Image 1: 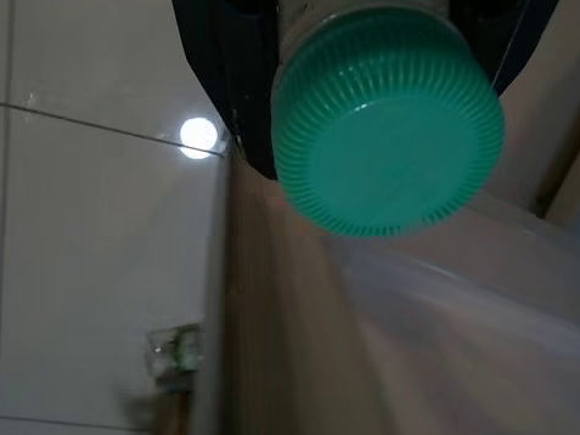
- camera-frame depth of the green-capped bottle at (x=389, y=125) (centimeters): 6.3
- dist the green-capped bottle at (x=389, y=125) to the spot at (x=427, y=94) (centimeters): 0.6
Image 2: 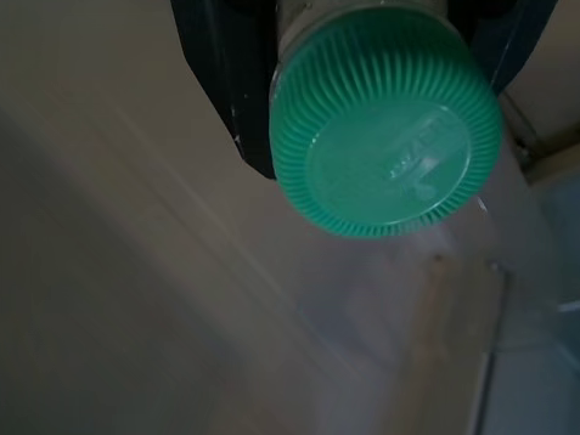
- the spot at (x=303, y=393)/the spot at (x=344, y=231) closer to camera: spot at (x=344, y=231)
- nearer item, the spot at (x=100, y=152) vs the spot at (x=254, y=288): spot at (x=100, y=152)
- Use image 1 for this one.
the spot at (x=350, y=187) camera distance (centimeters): 6.9
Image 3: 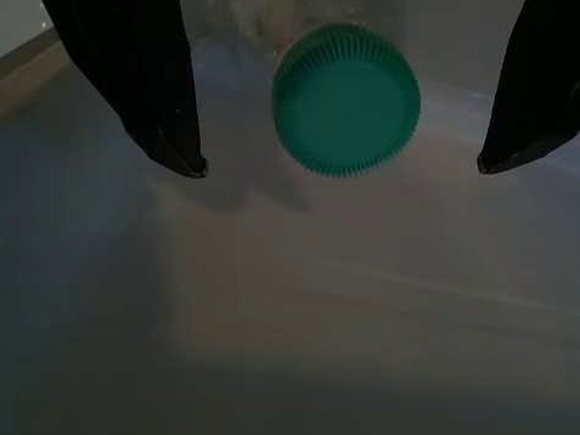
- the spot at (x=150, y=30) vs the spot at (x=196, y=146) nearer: spot at (x=150, y=30)
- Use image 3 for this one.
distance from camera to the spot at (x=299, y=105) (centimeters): 8.9
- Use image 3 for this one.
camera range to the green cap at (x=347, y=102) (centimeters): 9.0
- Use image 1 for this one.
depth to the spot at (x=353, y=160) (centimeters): 6.6
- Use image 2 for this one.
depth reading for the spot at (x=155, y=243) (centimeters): 29.4
